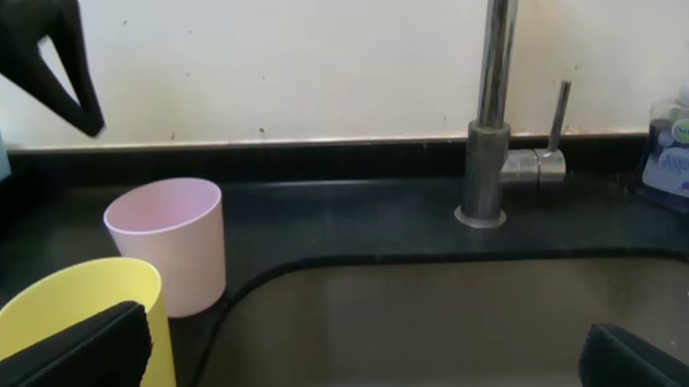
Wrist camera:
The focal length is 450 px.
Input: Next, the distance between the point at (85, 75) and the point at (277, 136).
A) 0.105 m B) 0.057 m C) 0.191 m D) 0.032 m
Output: C
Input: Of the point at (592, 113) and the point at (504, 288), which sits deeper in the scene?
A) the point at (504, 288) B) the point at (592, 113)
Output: B
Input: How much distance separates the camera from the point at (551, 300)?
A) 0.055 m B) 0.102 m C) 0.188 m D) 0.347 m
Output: D
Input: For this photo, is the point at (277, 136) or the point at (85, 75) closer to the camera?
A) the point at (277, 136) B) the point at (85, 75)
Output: B
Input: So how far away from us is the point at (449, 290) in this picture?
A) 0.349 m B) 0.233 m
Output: A
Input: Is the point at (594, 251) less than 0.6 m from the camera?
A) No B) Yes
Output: B
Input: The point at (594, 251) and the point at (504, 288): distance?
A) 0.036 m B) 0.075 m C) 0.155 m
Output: B
